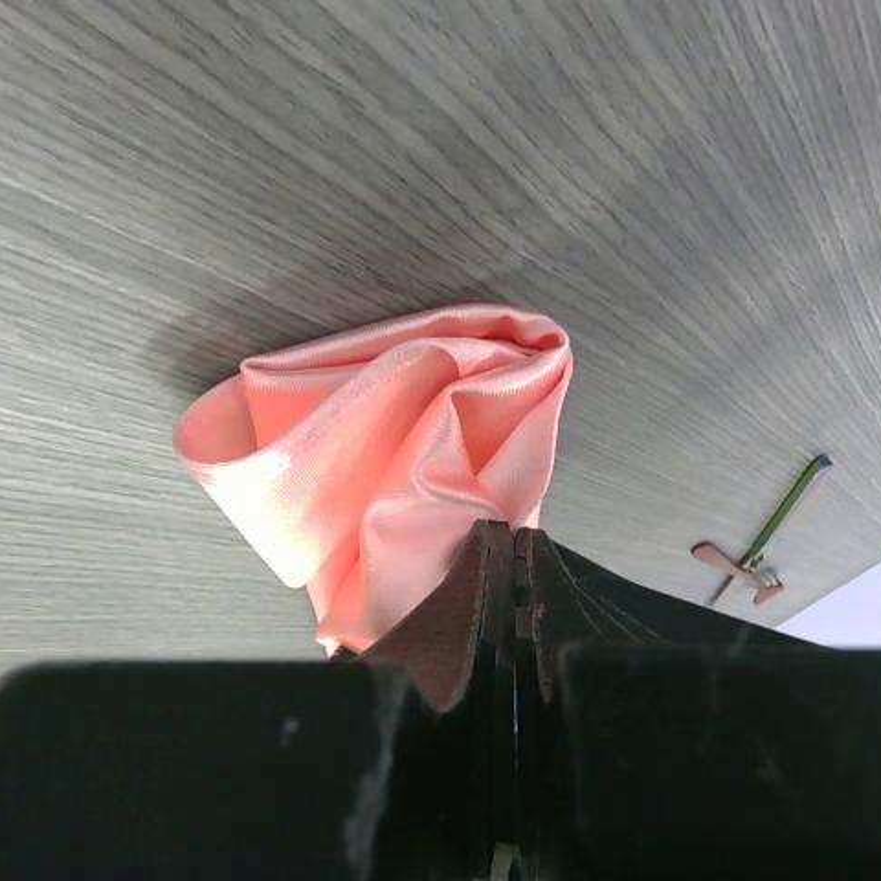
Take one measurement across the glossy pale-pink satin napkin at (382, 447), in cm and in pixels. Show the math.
Real span ≈ 8.1 cm
Opposite edges: (252, 542), (553, 323)
Apparent span = √((553 - 252)² + (542 - 323)²) = 372 px
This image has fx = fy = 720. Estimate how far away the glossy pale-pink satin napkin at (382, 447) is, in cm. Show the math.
Depth = focal length · real span / apparent span = 720 · 8.1 / 372 = 15.7 cm
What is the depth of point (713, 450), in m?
0.29
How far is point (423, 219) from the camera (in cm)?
13.1
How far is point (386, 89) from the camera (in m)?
0.11
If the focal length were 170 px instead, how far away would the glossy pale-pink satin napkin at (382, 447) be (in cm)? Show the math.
Depth = focal length · real span / apparent span = 170 · 8.1 / 372 = 3.7 cm
